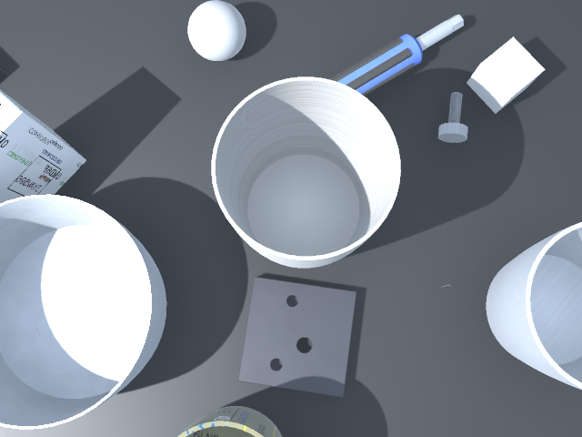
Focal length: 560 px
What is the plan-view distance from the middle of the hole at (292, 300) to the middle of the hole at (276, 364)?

0.041 m

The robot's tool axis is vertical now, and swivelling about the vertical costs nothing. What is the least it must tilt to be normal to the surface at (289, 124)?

86°

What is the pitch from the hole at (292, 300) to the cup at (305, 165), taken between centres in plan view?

0.062 m

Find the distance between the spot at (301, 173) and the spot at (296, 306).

0.090 m

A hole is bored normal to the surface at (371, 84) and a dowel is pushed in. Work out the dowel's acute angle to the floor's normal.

53°

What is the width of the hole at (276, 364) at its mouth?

0.008 m

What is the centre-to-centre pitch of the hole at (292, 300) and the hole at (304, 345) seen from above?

0.029 m

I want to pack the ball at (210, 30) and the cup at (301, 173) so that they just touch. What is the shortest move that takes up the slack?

0.073 m

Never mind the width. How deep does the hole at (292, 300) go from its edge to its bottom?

0.007 m

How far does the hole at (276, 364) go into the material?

0.008 m

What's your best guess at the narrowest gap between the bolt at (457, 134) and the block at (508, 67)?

0.013 m

